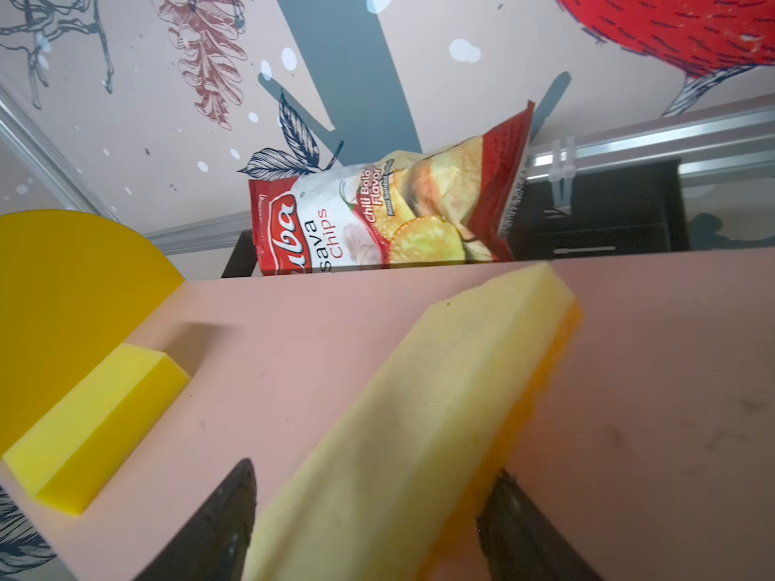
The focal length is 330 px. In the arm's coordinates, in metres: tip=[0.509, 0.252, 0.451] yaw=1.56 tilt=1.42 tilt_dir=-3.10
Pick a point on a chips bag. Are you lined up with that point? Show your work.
Chips bag: at (417, 208)
Spot straight below the gripper: (400, 526)
Error right in the image: about 0.037 m
Error up in the image: about 0.153 m
Image right, in the arm's axes = (cos(yaw), sin(yaw)) = (cos(1.56), sin(1.56)) = (0.011, 1.000)
Image up, in the arm's axes = (-sin(yaw), cos(yaw)) = (-1.000, 0.011)
Move = error right * image right + error up * image up = 0.037 * (0.011, 1.000) + 0.153 * (-1.000, 0.011) = (-0.153, 0.039) m
New position = tip + move = (0.509, 0.252) + (-0.153, 0.039) = (0.356, 0.291) m
Length of the move = sqrt((-0.153)^2 + 0.039^2) = 0.158 m
Lined up (within 0.02 m)? 0.158 >= 0.02, so no
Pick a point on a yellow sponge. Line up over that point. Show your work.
Yellow sponge: at (69, 454)
Spot straight below the gripper: (400, 526)
Error right in the image: about -0.174 m
Error up in the image: about 0.047 m
Image right, in the arm's axes = (cos(yaw), sin(yaw)) = (cos(1.56), sin(1.56)) = (0.011, 1.000)
Image up, in the arm's axes = (-sin(yaw), cos(yaw)) = (-1.000, 0.011)
Move = error right * image right + error up * image up = -0.174 * (0.011, 1.000) + 0.047 * (-1.000, 0.011) = (-0.049, -0.173) m
New position = tip + move = (0.509, 0.252) + (-0.049, -0.173) = (0.460, 0.079) m
Length of the move = sqrt((-0.049)^2 + (-0.173)^2) = 0.180 m
Lined up to begin with (within 0.02 m)? 0.180 >= 0.02, so no
